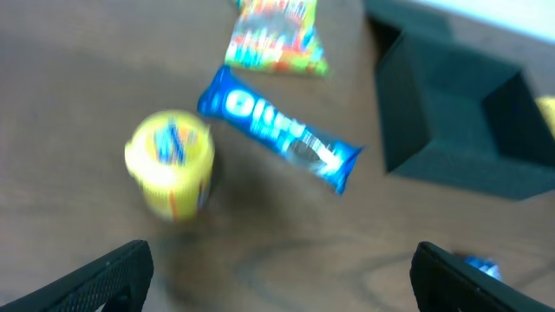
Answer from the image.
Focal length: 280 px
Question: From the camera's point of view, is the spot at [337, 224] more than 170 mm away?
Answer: yep

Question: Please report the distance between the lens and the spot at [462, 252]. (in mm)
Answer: 321 mm

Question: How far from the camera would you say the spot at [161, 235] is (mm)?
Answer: 247 mm

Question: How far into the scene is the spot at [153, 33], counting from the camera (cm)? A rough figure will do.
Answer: 35 cm

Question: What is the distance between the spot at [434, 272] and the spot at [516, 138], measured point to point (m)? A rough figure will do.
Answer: 0.43 m

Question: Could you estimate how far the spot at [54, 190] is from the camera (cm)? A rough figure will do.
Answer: 24 cm

